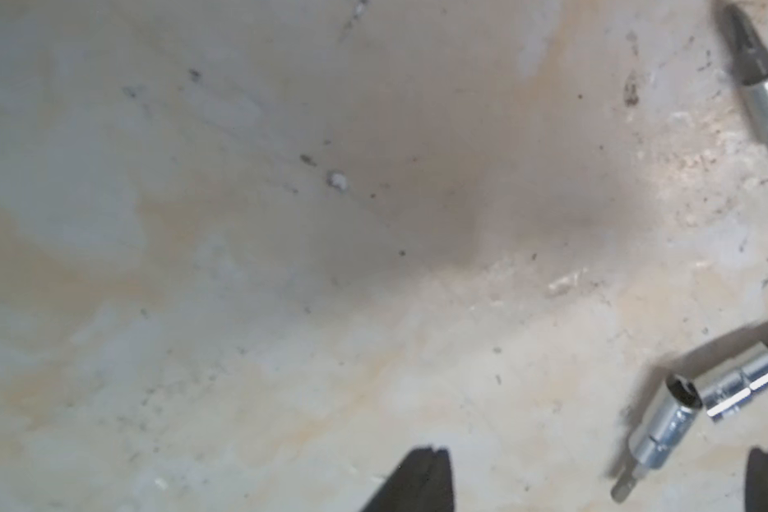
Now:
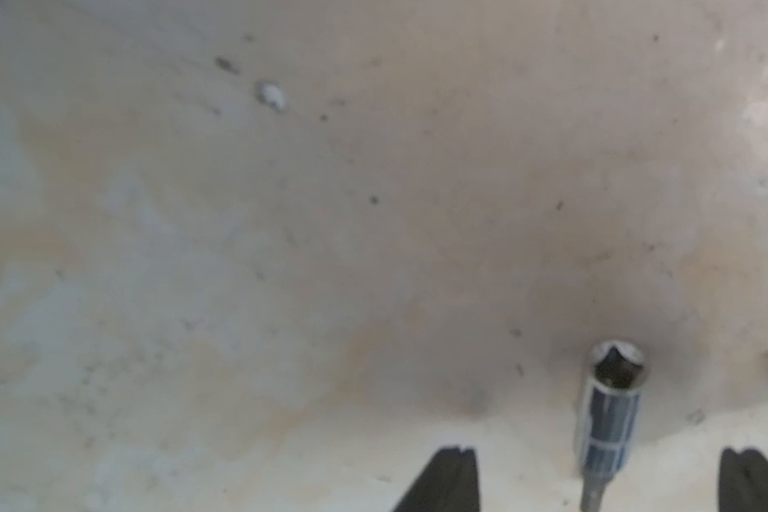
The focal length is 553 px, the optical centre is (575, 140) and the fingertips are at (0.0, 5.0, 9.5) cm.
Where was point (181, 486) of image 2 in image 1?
[208, 494]
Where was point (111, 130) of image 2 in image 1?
[211, 203]
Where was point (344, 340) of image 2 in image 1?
[366, 360]
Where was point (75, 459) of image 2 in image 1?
[117, 474]
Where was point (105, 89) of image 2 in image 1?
[213, 175]
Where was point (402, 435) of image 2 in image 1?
[402, 438]
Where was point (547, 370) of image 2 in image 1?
[518, 379]
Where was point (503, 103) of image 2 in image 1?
[499, 187]
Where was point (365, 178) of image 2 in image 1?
[397, 238]
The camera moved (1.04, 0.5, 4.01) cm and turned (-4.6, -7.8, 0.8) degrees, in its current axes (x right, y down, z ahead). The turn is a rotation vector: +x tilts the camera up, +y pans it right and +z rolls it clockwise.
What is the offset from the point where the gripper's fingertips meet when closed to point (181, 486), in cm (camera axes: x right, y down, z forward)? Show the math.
Same point in image 1: (208, 494)
Lens distortion: small
Corrected for the turn = (208, 494) rotated by (4.6, 7.8, -0.8) degrees = (325, 416)
Disparity in x = 325 - 181 = 144 px
Pixels from centre = 325 - 575 = -250 px
Depth = (focal length * move right - pixels from centre * move ahead) / disparity = (553 * 1.04 - (-250) * 4.01) / 144 = (575.12 - (-1002.5)) / 144 = 1577.62 / 144 = 11.0 cm
Right of the camera: about -7.9 cm
Down from the camera: about 6.5 cm
Offset = (right, down, depth) - fingertips = (-7.9, 6.5, 11.0) - (0.0, 5.0, 9.5) = (-7.9, 1.5, 1.5) cm
Would closing now pinch that exact spot? no
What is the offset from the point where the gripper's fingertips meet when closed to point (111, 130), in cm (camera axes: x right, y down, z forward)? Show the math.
Same point in image 1: (211, 203)
Lens distortion: small
Corrected for the turn = (211, 203) rotated by (4.6, 7.8, -0.8) degrees = (313, 159)
Disparity in x = 313 - 111 = 202 px
Pixels from centre = 313 - 575 = -262 px
Depth = (focal length * move right - pixels from centre * move ahead) / disparity = (553 * 1.04 - (-262) * 4.01) / 202 = (575.12 - (-1050.62)) / 202 = 1625.74 / 202 = 8.0 cm
Right of the camera = (x - centre x) * depth / focal length = (111 - 575) * 8.0 / 553 = -6.7 cm
Down from the camera = (y - centre y) * depth / focal length = (130 - 140) * 8.0 / 553 = -0.1 cm
Offset = (right, down, depth) - fingertips = (-6.7, -0.1, 8.0) - (0.0, 5.0, 9.5) = (-6.7, -5.1, -1.5) cm
Would closing now pinch that exact spot? no
